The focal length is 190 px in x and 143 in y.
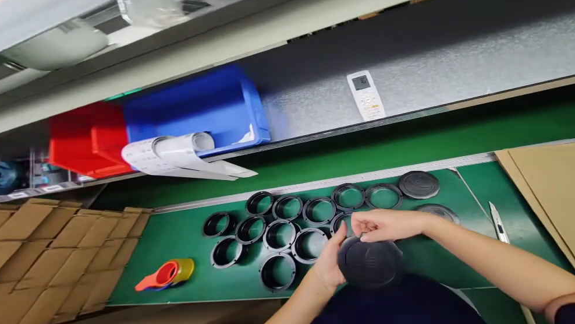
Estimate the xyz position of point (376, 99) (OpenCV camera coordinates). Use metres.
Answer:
(0.185, -0.177, 0.347)

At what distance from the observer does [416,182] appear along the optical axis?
0.512 metres

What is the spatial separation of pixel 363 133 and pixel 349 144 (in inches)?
4.09

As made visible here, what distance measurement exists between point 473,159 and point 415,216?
0.486 m

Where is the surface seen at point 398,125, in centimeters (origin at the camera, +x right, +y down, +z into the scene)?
(50.4, -22.0, 74.2)

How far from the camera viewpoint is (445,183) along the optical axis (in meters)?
0.512

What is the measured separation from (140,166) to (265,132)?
348 millimetres

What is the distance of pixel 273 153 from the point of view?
1.144 m

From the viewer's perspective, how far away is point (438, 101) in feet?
0.999

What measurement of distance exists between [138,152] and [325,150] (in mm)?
691

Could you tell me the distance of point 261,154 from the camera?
1.201m

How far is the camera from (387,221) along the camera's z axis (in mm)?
302

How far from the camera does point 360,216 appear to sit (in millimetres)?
337

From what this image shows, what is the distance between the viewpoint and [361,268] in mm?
330

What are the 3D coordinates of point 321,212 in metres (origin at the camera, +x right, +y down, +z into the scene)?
(0.135, 0.256, 0.731)

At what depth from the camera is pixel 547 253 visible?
0.325m
